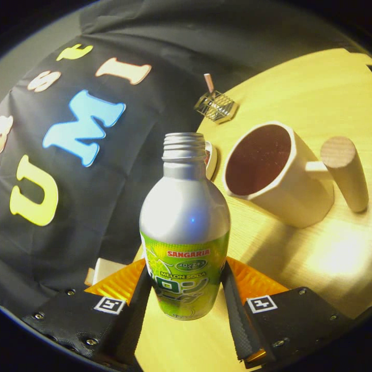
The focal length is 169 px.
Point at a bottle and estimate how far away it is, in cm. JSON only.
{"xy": [184, 227], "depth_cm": 8.9}
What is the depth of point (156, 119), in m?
0.722
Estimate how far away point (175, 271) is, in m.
0.097
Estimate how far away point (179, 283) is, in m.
0.100
